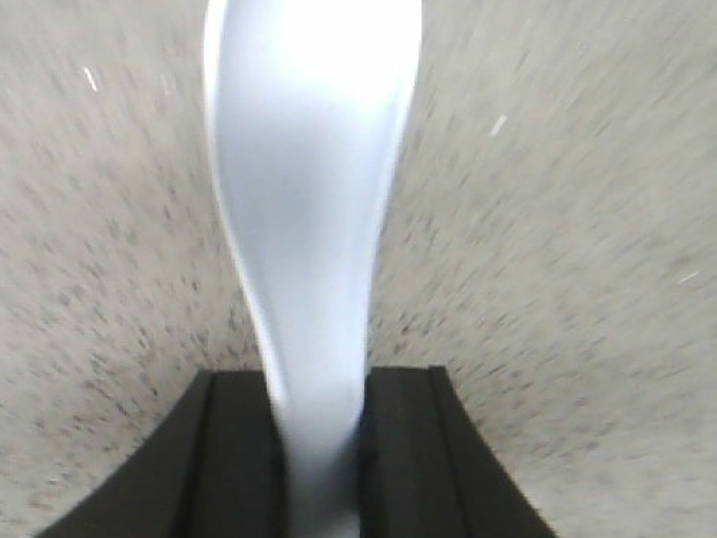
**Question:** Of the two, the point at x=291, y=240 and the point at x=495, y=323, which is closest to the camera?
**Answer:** The point at x=291, y=240 and the point at x=495, y=323 differ in depth, and the closer of them is the point at x=291, y=240.

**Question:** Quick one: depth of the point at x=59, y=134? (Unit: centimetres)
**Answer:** The camera sees the point at x=59, y=134 at a depth of 24.4 centimetres.

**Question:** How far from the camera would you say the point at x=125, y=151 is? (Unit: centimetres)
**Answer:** The depth of the point at x=125, y=151 is 24.4 centimetres.

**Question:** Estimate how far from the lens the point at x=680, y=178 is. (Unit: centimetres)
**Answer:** The point at x=680, y=178 is at a depth of 25.5 centimetres.

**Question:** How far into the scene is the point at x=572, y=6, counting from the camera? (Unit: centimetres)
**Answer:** The point at x=572, y=6 appears at a camera distance of 26.3 centimetres.

